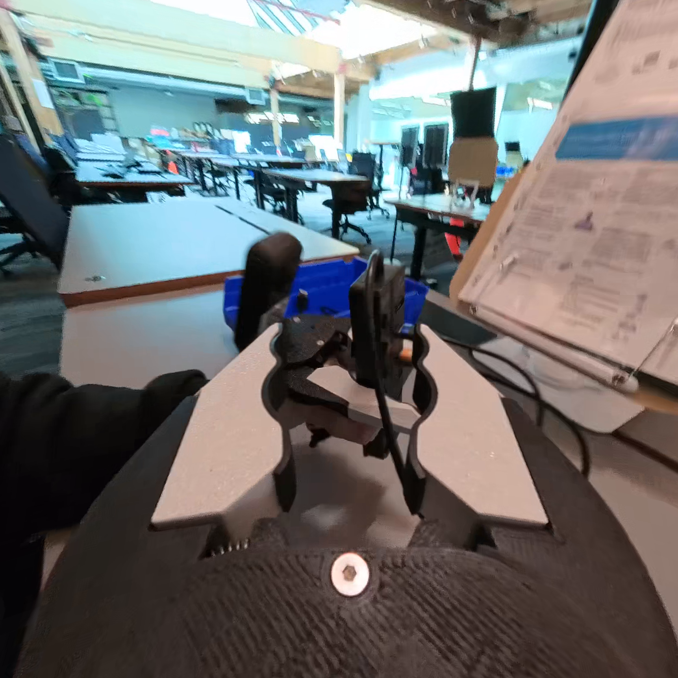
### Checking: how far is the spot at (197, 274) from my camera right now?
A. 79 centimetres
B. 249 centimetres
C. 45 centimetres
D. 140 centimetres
A

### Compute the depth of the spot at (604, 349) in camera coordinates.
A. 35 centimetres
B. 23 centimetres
A

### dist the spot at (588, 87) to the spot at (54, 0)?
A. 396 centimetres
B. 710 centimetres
B

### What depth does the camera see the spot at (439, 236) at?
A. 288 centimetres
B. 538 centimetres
A

